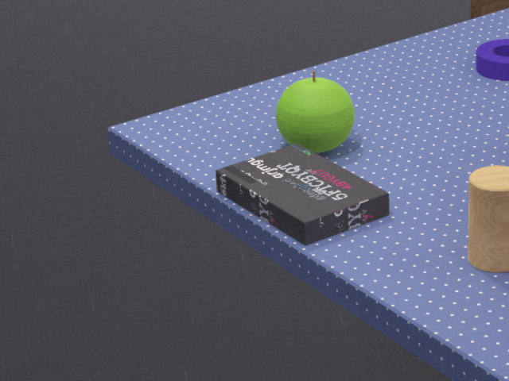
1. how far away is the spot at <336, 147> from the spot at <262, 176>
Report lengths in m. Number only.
0.1
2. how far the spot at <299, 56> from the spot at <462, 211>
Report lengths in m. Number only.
2.8
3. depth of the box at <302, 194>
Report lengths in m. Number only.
1.5
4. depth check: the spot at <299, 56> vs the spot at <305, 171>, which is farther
spot at <299, 56>
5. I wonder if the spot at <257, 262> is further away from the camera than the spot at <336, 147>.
yes
